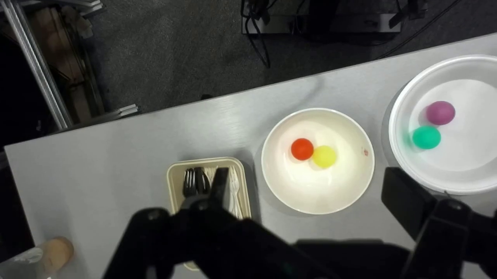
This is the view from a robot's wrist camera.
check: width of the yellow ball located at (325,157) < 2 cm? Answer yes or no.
no

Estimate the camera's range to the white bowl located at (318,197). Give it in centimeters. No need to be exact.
Somewhere near 50 cm.

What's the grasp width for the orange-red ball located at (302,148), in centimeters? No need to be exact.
I'd estimate 4 cm.

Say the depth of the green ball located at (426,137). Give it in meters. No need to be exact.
Approximately 0.46 m.

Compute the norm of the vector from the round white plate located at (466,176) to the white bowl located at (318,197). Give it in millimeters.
The distance is about 246 mm.

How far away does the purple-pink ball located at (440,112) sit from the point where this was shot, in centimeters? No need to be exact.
Roughly 45 cm.

